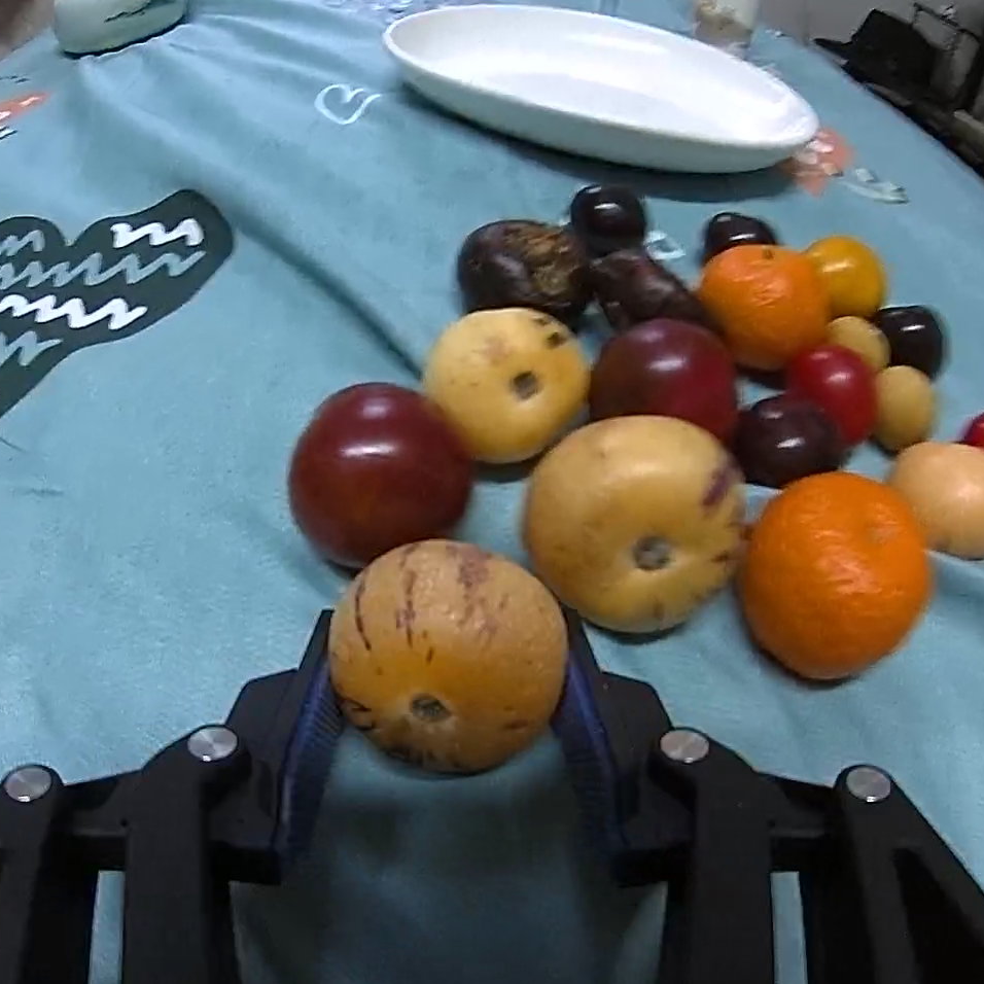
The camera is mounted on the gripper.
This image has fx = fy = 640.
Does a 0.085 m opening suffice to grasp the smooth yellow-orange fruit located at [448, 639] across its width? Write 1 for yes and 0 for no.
1
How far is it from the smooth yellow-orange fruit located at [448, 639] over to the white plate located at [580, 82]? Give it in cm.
37.2 cm
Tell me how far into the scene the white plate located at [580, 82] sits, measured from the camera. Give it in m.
0.339 m
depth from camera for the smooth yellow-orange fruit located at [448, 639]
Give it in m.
0.090 m
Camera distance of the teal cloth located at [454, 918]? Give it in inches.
3.5 in
